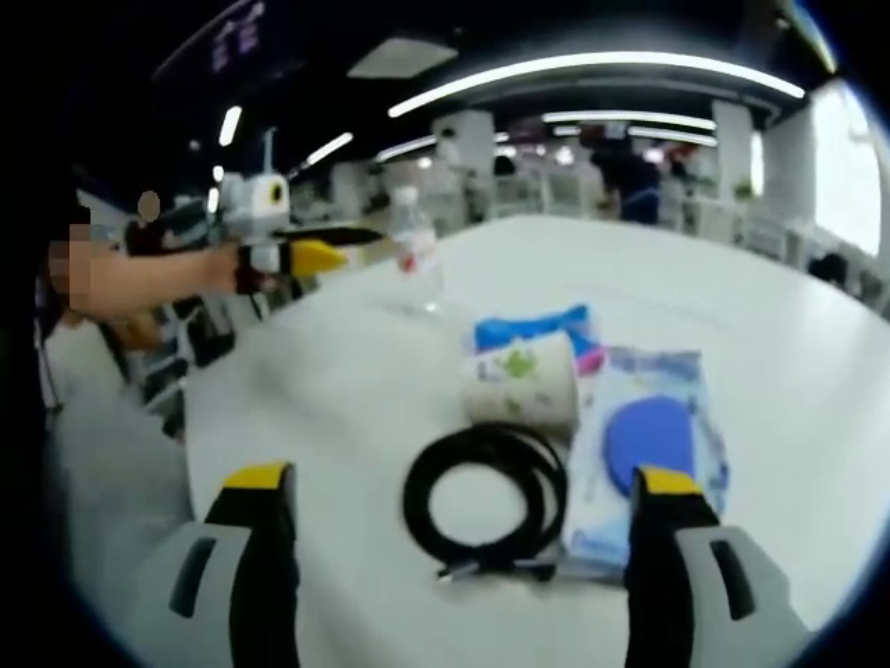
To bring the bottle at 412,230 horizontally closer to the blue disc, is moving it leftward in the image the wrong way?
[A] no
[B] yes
B
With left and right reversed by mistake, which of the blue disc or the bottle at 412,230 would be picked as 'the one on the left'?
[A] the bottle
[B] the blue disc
B
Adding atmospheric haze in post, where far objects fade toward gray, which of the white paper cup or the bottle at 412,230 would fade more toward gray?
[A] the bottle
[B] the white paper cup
A
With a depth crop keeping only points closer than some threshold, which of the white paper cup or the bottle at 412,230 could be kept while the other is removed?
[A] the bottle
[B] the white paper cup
B
